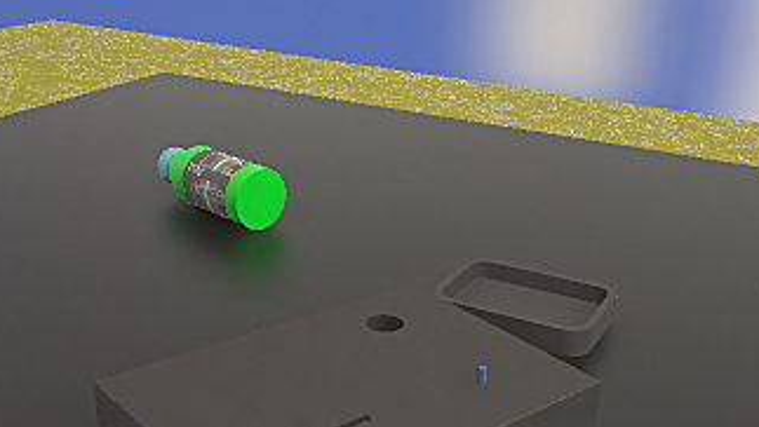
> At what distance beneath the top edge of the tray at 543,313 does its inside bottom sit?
About 1.3 centimetres
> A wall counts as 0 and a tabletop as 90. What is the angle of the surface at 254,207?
About 0°
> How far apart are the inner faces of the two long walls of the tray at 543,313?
About 7.0 centimetres
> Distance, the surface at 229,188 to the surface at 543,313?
About 26.9 centimetres
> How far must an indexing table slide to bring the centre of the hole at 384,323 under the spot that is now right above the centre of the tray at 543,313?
About 12.5 centimetres
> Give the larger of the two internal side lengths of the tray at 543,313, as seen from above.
About 9.8 centimetres
